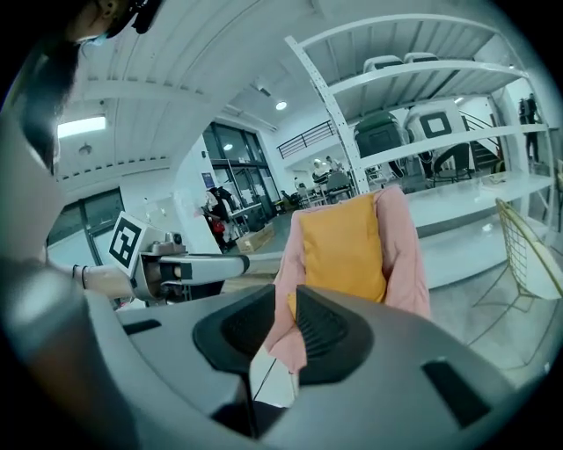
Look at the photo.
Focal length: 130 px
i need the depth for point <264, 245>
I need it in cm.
Approximately 241.3 centimetres.
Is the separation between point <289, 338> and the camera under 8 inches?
No.
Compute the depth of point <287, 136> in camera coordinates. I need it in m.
Approximately 5.816 metres.
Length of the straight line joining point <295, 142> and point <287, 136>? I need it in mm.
Approximately 555 millimetres.
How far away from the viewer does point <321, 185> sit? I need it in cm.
Approximately 279.3 centimetres.
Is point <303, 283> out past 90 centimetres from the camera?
No.
